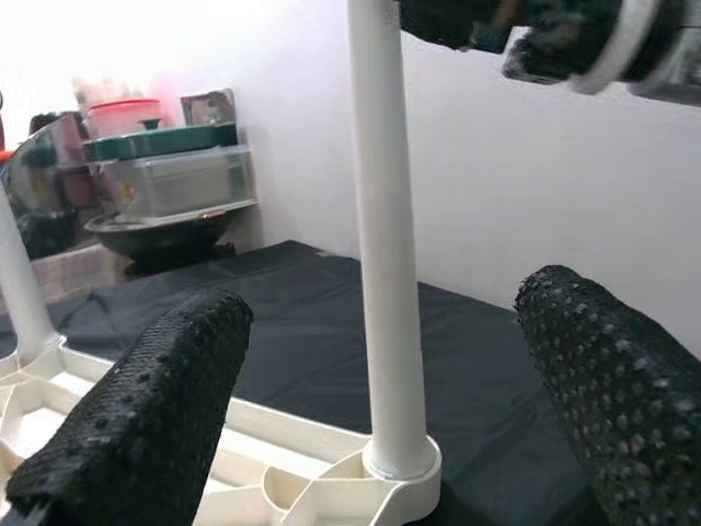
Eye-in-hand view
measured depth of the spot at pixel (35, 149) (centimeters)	120.2
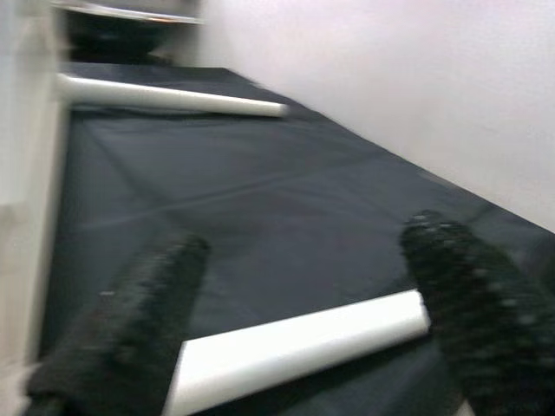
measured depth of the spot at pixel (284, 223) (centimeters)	38.6
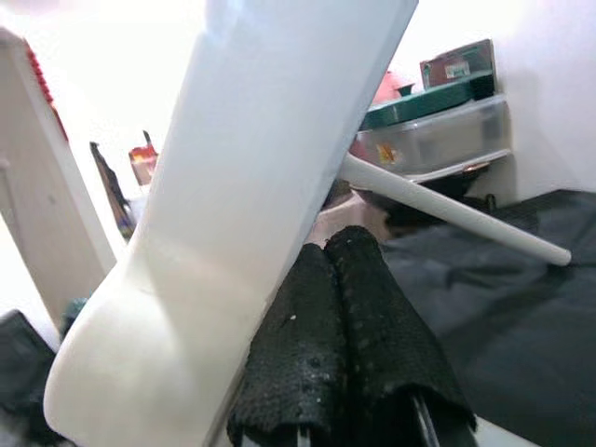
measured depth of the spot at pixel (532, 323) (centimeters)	45.0
